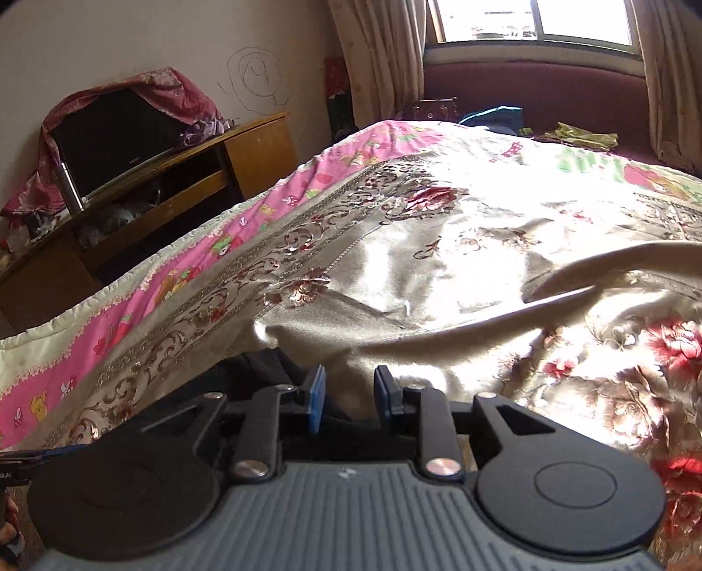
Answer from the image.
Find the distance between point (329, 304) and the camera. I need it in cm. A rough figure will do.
approx. 36 cm

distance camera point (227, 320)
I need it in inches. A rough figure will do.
approx. 15 in

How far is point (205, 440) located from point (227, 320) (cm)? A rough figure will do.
approx. 33 cm

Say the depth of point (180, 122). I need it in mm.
approx. 1190 mm

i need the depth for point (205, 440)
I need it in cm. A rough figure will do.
approx. 6 cm

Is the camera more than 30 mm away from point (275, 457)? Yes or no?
yes

